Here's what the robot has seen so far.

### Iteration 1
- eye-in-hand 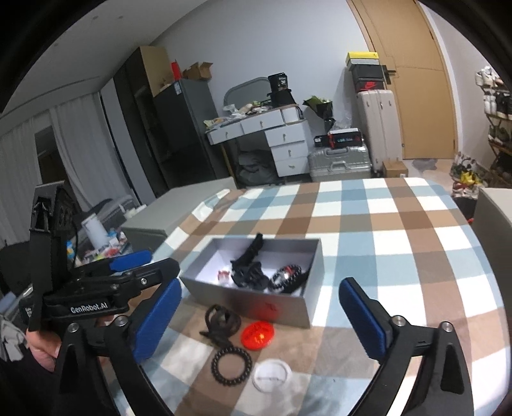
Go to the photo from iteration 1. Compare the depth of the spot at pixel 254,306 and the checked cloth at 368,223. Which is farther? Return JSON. {"answer": "checked cloth at 368,223"}

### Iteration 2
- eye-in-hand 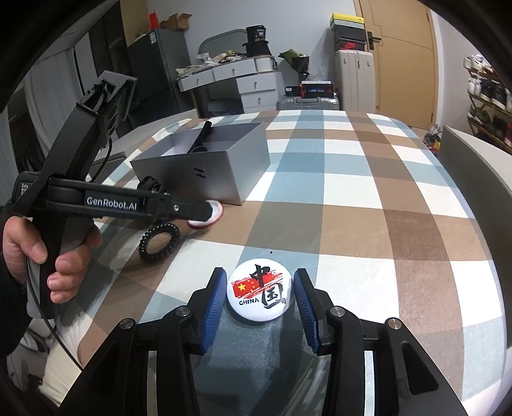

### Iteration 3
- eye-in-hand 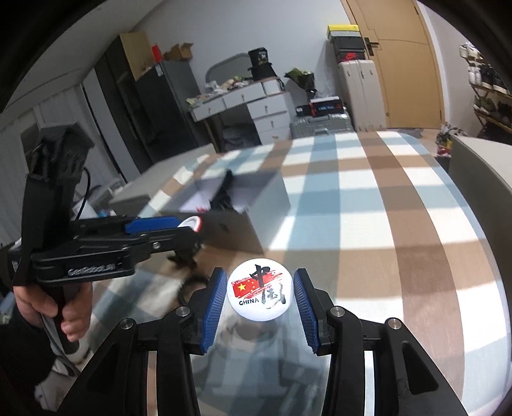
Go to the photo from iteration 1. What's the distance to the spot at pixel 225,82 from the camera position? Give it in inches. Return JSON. {"answer_in": 73.1}
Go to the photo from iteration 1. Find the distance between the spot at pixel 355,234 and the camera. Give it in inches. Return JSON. {"answer_in": 12.7}

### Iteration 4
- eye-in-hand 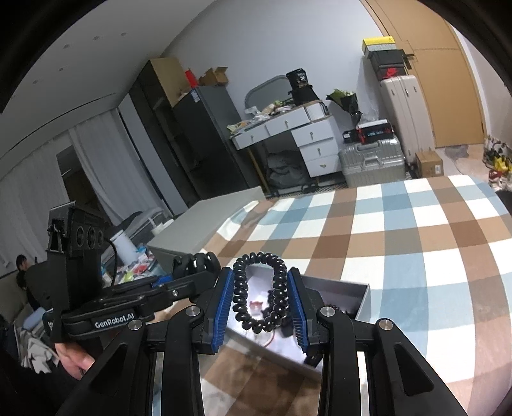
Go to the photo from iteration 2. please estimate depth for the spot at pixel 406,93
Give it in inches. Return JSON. {"answer_in": 51.2}
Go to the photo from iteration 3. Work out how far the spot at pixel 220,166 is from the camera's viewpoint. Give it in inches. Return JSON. {"answer_in": 22.9}
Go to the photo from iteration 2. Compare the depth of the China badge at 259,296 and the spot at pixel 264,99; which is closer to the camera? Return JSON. {"answer": "China badge at 259,296"}
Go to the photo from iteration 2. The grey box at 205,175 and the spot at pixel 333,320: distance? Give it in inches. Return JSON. {"answer_in": 7.2}
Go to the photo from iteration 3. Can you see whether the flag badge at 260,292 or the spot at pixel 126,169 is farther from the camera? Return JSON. {"answer": "spot at pixel 126,169"}
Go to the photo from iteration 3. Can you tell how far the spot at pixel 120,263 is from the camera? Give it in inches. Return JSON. {"answer_in": 3.9}
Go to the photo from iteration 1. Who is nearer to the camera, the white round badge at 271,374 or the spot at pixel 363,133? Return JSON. {"answer": "white round badge at 271,374"}
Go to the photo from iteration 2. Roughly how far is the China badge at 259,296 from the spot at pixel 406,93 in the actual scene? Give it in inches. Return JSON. {"answer_in": 93.9}
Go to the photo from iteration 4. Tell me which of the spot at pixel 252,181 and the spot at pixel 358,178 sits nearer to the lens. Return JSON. {"answer": "spot at pixel 358,178"}
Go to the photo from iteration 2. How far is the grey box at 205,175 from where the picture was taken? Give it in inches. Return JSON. {"answer_in": 7.9}
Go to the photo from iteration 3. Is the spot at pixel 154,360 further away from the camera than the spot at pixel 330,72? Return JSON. {"answer": false}
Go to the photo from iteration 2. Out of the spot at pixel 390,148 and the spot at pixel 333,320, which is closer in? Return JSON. {"answer": "spot at pixel 333,320"}
